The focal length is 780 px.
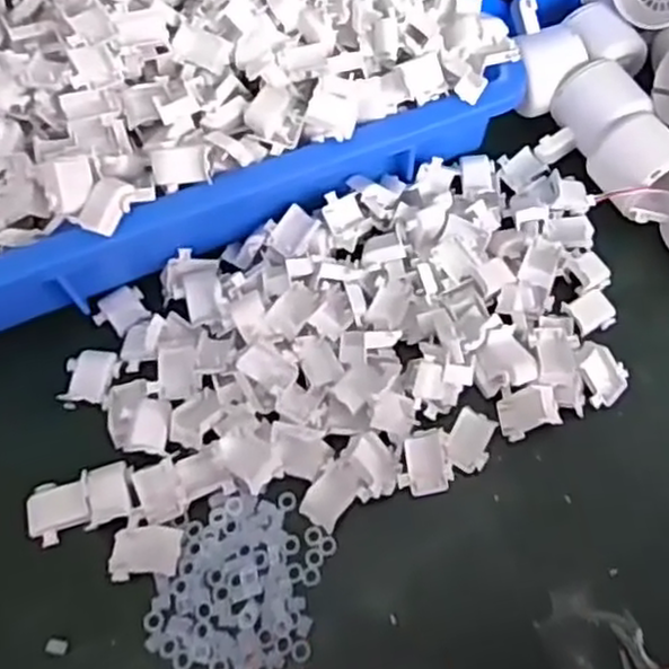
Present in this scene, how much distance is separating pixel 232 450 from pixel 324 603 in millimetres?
88

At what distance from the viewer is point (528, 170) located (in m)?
0.51

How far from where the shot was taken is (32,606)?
0.44m

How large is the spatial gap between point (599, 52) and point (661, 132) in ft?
0.26

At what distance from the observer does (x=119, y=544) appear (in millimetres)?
441

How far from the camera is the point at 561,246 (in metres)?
0.47

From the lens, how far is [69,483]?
452 mm

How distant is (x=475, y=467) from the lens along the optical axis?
17.41 inches

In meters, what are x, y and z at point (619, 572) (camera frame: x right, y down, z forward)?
(0.149, 0.119, 0.422)

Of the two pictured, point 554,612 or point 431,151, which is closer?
point 554,612

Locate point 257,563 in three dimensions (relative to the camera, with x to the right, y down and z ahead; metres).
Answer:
(-0.035, 0.109, 0.434)

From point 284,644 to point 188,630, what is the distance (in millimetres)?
47

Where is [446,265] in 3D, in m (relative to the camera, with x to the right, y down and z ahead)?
(0.068, -0.043, 0.467)

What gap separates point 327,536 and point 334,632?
0.141 feet

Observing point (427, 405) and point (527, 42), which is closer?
point (427, 405)

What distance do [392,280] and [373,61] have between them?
13.2 centimetres

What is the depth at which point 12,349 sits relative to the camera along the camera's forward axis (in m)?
0.49

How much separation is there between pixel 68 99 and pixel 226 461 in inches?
8.52

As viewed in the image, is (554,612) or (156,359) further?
(156,359)

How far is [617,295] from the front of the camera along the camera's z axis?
47.4 centimetres

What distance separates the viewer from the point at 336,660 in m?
0.42
